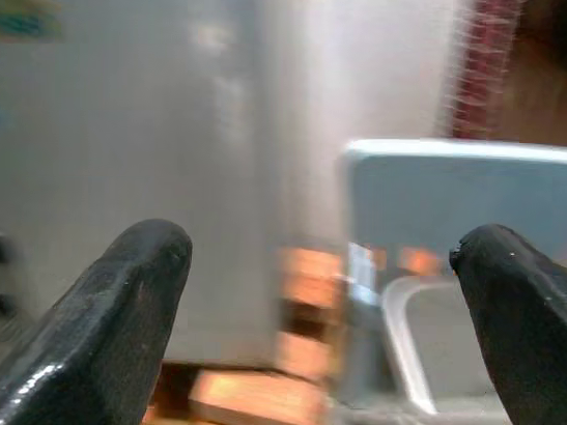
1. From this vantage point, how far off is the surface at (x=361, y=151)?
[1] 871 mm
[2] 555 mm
2
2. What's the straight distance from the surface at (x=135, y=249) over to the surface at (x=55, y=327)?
23 mm.
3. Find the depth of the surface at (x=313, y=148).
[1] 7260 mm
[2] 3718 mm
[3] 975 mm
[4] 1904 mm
3
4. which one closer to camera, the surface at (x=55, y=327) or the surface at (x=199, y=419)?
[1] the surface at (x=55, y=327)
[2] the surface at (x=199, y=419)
1
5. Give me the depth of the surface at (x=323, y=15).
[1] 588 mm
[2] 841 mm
2
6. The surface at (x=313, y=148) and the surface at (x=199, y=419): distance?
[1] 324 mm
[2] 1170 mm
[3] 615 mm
3
